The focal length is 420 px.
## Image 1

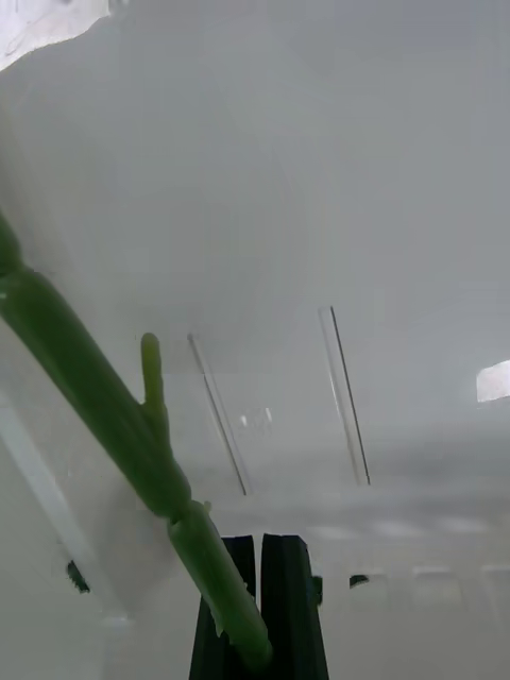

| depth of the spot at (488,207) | 122 millimeters. |
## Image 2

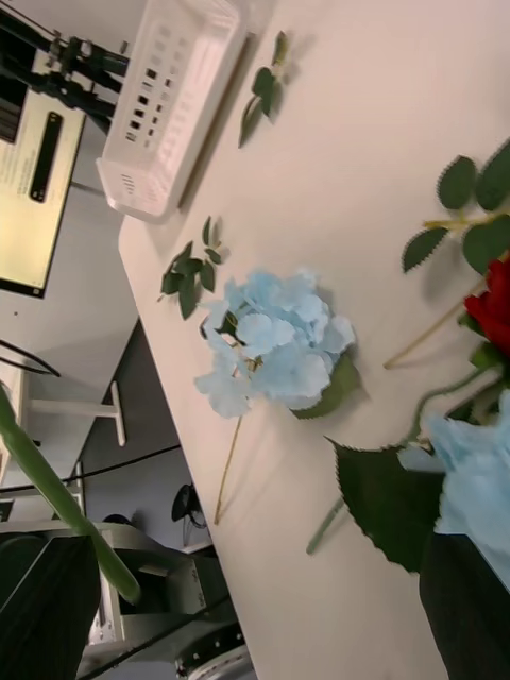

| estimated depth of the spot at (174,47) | 798 millimeters. |
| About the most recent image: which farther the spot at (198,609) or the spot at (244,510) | The spot at (198,609). |
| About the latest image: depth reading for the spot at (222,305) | 409 millimeters. |
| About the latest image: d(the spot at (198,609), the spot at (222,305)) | 463 millimeters. |
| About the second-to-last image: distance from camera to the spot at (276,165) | 128 millimeters. |
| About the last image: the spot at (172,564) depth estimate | 636 millimeters. |
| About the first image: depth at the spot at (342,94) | 114 millimeters. |
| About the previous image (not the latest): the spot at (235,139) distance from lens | 127 millimeters. |
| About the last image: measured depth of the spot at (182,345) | 667 millimeters. |
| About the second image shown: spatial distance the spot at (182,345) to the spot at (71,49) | 856 millimeters. |
